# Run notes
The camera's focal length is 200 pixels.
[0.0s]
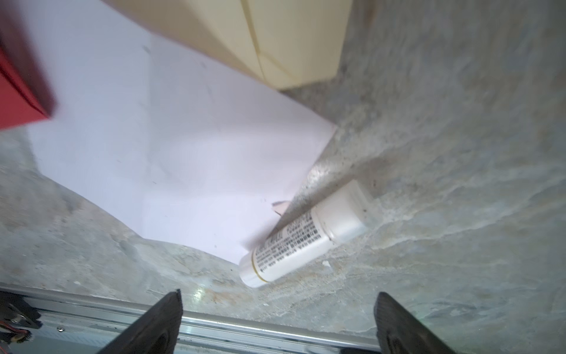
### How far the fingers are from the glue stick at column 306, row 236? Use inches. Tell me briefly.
roughly 1.5 in

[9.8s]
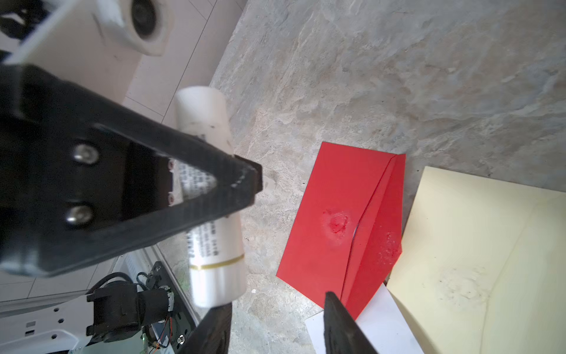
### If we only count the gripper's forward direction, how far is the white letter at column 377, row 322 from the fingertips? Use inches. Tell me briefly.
3.3 in.

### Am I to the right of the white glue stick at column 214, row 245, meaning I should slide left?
yes

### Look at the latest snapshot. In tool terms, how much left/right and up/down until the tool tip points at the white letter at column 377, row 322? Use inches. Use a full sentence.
5.1 in to the right and 6.0 in down should do it.

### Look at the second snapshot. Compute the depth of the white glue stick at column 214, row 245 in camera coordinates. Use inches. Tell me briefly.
Roughly 3.3 in.

